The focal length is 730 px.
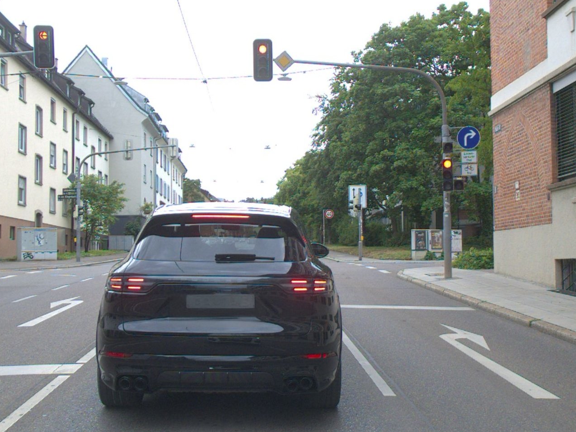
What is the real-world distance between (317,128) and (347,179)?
18.6m

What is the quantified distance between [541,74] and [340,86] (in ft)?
98.9

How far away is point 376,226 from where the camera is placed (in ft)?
203

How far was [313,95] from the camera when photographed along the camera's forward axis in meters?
55.6

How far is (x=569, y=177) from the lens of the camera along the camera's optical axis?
16.0m

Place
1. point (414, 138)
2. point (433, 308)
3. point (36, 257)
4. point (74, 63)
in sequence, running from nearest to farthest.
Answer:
point (433, 308) → point (36, 257) → point (414, 138) → point (74, 63)

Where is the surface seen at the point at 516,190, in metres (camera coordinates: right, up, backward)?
(5.77, 0.63, -18.54)

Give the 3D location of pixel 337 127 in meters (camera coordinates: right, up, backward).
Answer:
(3.47, 5.95, -51.72)

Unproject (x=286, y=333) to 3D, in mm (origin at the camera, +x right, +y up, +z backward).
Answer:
(-10, -798, -5217)

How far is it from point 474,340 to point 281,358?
5.21 m

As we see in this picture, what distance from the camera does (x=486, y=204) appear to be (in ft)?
152

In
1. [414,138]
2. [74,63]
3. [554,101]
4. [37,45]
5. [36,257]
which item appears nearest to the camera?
[554,101]

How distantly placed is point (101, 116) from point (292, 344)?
65.8 m

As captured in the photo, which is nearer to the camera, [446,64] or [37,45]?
[37,45]

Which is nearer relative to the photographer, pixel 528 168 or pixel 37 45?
pixel 528 168

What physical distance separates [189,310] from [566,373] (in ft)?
15.6

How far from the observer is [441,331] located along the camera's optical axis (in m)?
10.6

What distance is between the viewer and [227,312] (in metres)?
5.30

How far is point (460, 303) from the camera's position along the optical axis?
14749 millimetres

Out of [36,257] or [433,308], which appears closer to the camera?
[433,308]

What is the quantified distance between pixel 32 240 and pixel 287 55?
23.1 metres

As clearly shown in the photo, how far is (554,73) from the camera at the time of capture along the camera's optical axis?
16.0 metres

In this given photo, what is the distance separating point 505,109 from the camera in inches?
755
